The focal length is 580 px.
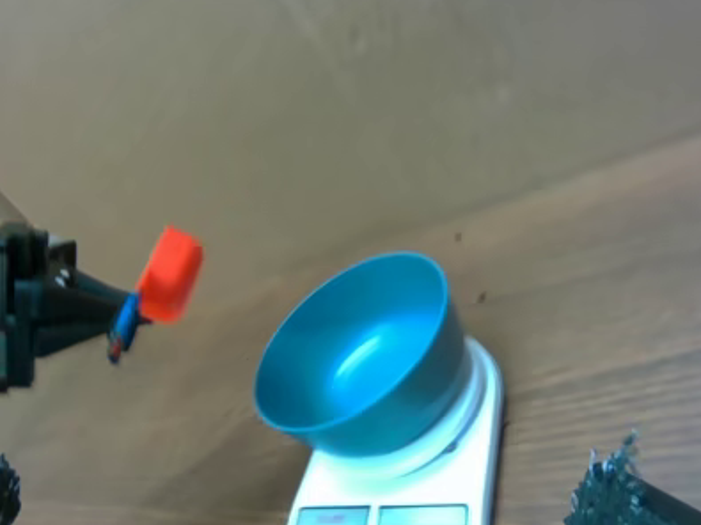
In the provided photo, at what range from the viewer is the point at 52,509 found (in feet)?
2.24

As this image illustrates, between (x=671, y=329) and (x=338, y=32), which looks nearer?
(x=671, y=329)

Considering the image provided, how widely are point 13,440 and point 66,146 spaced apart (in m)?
0.51

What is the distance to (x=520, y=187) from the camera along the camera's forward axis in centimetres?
63.1

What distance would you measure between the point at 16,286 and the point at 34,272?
0.04m

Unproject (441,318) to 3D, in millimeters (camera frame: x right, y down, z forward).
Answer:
(56, 36, 369)

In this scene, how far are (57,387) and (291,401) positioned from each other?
29.96 inches

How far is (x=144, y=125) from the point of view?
73.0 cm

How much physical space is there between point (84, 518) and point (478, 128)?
611 mm

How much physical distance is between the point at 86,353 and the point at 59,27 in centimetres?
61.9

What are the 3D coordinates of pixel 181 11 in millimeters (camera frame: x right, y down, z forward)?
(-182, -269, 610)

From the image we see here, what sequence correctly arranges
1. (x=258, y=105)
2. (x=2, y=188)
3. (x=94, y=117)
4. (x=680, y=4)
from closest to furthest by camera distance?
(x=680, y=4) < (x=258, y=105) < (x=94, y=117) < (x=2, y=188)

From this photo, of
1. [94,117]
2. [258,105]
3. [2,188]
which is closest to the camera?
[258,105]

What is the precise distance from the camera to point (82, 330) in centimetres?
34.8

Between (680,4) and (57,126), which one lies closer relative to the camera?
(680,4)

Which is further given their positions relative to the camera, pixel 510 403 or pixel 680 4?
pixel 680 4

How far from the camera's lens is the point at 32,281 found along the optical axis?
333mm

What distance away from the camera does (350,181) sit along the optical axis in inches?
27.30

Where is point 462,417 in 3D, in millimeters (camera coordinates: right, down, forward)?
(74, 104, 389)

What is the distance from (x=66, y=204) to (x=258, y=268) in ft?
1.11

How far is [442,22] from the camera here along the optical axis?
544 millimetres

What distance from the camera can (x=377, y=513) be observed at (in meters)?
0.39

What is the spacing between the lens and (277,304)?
0.75 m
